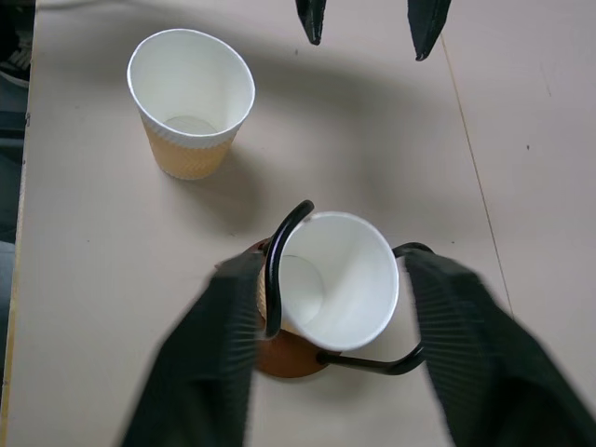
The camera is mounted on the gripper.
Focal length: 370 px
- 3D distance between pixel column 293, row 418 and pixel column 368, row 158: 22.7 cm
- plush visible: No
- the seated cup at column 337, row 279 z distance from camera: 27.1 cm
